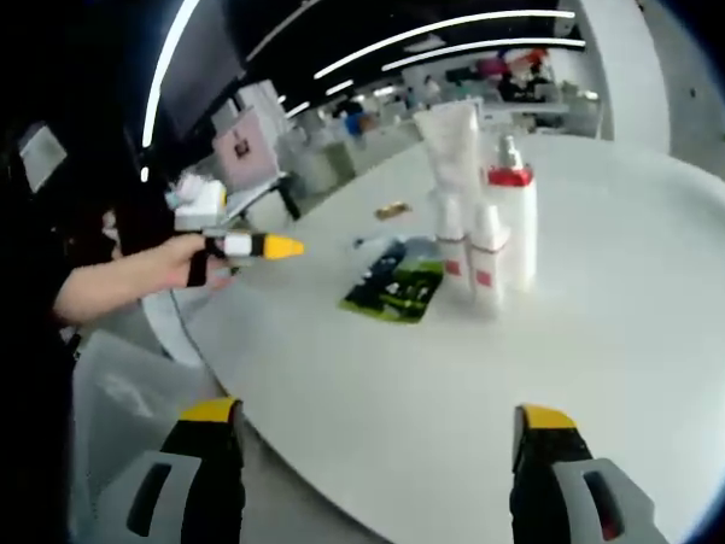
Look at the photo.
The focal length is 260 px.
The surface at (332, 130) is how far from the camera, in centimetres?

About 297.6 centimetres.

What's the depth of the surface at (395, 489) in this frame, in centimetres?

About 13.2 centimetres.

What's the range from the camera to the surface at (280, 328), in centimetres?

About 33.3 centimetres.

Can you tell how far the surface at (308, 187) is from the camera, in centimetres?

About 369.0 centimetres.

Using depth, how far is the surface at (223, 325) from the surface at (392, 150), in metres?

About 2.714 metres.

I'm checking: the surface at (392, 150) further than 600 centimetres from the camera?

Nope.

